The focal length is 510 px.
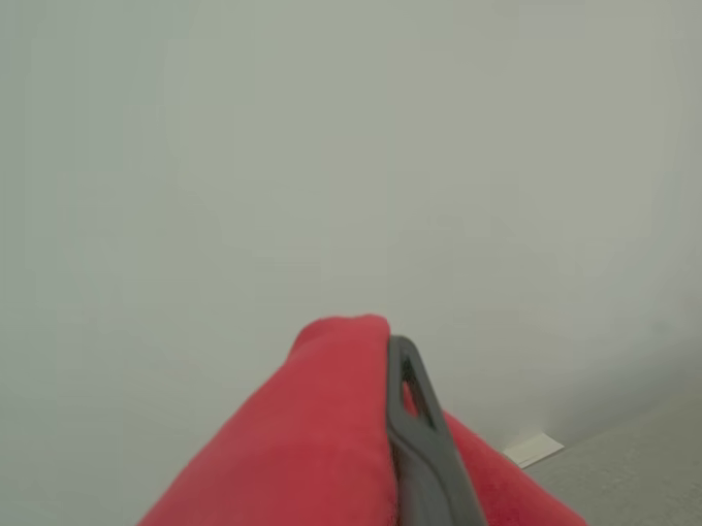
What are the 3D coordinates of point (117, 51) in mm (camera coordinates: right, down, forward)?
(-149, -134, 343)

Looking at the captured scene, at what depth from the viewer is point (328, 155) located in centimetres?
41.2

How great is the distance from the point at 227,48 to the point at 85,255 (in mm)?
174

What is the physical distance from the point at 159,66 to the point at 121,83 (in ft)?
0.088

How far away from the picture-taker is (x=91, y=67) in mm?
340

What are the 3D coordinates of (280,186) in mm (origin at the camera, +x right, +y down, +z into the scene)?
(-55, -59, 403)

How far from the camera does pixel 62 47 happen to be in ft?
1.091

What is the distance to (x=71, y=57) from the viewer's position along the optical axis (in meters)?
0.335

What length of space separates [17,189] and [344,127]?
0.752 ft

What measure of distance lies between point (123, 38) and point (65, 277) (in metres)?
0.164

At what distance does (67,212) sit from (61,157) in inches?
1.43

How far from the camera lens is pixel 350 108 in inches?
16.18

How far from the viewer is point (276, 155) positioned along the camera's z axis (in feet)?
1.301

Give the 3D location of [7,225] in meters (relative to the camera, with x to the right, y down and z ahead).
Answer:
(-0.225, -0.024, 0.345)

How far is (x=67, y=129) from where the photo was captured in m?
0.343

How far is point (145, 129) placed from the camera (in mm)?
360

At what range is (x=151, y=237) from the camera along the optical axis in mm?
378

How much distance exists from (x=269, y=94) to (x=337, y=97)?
0.171 feet
